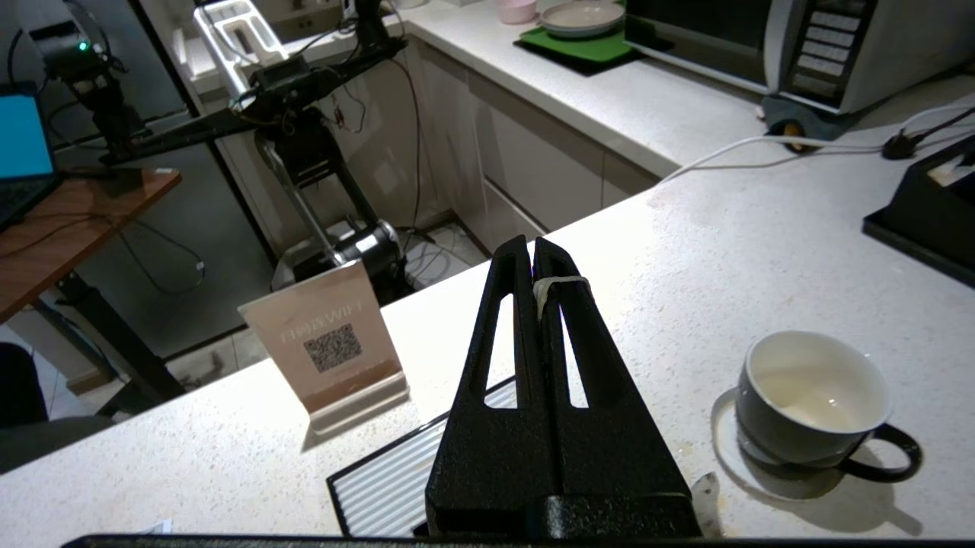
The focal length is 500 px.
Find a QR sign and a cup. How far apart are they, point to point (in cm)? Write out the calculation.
QR sign: at (328, 349), depth ~ 45.2 cm
Cup: at (812, 399), depth ~ 37.2 cm
Difference across the image ~ 39.1 cm
Depth difference = 45.2 - 37.2 = 8.0 cm
Total distance = sqrt(difference across the image**2 + depth difference**2) = sqrt(39.1**2 + 8.0**2) = 39.9 cm
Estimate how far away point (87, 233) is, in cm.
89.5
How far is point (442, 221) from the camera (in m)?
2.036
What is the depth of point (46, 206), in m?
0.973
